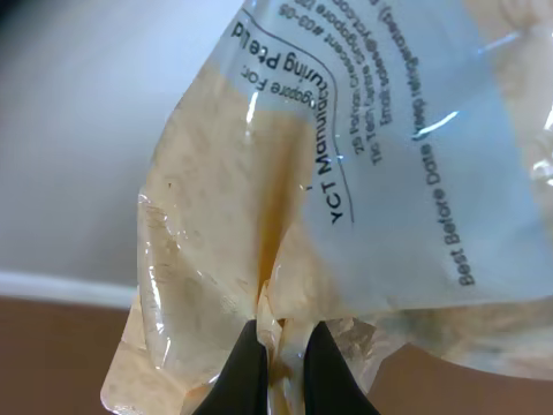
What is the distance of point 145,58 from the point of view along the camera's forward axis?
0.979 feet

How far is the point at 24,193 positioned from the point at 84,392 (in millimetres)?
305

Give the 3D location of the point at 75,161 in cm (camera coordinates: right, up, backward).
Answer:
(-19.4, 4.4, -37.1)

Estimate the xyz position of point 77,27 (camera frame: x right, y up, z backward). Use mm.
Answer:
(-141, 128, -272)

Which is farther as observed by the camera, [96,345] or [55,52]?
[96,345]

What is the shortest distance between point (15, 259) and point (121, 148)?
248mm

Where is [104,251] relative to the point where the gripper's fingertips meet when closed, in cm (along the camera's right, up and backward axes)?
(-24.2, -2.8, -43.4)

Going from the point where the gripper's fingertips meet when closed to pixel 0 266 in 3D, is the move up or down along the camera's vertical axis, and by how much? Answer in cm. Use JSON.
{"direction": "down", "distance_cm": 4.2}

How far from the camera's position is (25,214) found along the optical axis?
1.370ft

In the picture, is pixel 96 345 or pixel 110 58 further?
pixel 96 345

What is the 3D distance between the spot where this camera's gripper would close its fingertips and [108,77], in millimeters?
287

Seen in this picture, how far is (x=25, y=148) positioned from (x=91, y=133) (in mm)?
59

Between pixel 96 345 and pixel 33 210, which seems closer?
pixel 33 210

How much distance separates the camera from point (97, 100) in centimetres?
32.0

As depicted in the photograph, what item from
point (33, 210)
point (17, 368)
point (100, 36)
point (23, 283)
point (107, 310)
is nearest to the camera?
point (100, 36)

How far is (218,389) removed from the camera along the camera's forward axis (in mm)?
63

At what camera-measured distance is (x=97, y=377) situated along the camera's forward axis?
1.809ft

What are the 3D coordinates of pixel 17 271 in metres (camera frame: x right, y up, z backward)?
(-0.346, -0.086, -0.514)

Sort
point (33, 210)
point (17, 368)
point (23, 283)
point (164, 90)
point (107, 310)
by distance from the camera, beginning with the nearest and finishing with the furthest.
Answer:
point (164, 90)
point (33, 210)
point (17, 368)
point (23, 283)
point (107, 310)

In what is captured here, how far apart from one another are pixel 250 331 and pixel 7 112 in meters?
0.326

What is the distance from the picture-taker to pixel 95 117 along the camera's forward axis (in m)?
0.333

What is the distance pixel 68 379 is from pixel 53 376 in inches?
0.80

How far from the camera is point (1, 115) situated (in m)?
0.314

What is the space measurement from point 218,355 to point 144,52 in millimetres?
246

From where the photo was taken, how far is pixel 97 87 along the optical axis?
31.0cm

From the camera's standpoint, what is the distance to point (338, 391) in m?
0.062
